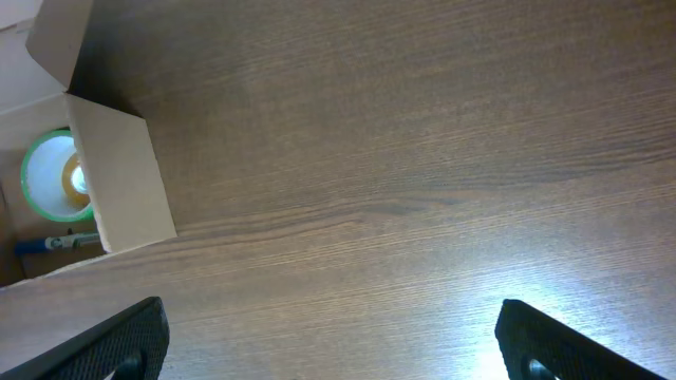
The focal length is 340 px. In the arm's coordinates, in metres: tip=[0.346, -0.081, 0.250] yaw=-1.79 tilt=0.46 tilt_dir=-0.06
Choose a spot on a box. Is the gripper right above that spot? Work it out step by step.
Box: at (43, 24)
Spot straight below the gripper: (356, 228)
Offset right in the picture ≈ -0.255 m
Offset up in the picture ≈ 0.174 m
Picture right, in the arm's axes = (cos(yaw), sin(yaw)) = (cos(-1.79), sin(-1.79)) = (-0.217, -0.976)
Picture up, in the arm's axes = (-sin(yaw), cos(yaw)) = (0.976, -0.217)
Move = offset right × picture right + offset up × picture up = -0.255 × (-0.217, -0.976) + 0.174 × (0.976, -0.217) = (0.225, 0.211) m
Target = tip + move = (0.346, -0.081) + (0.225, 0.211) = (0.571, 0.130) m
Distance to move = √(0.225² + 0.211²) = 0.308 m
Lined up (within 0.02 m)? 0.308 ≥ 0.02, so no
